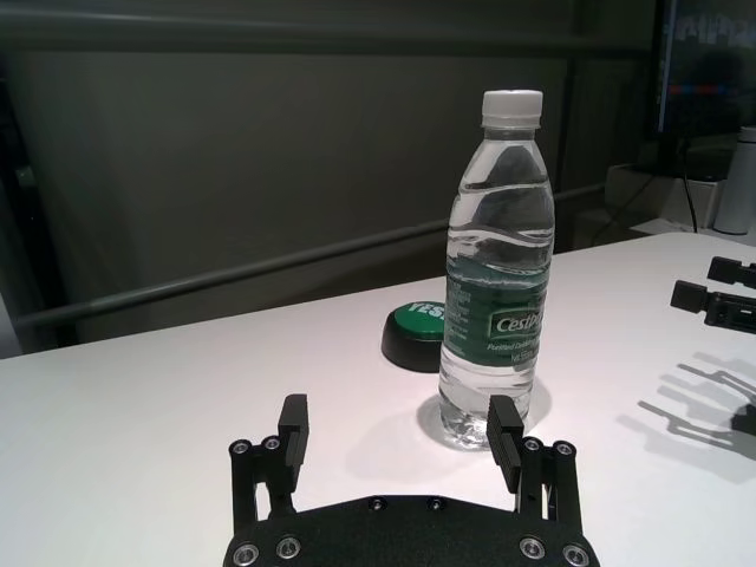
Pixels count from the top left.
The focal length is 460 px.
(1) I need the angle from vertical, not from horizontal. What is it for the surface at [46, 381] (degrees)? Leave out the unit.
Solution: 90
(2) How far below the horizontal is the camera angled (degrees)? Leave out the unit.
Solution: 24
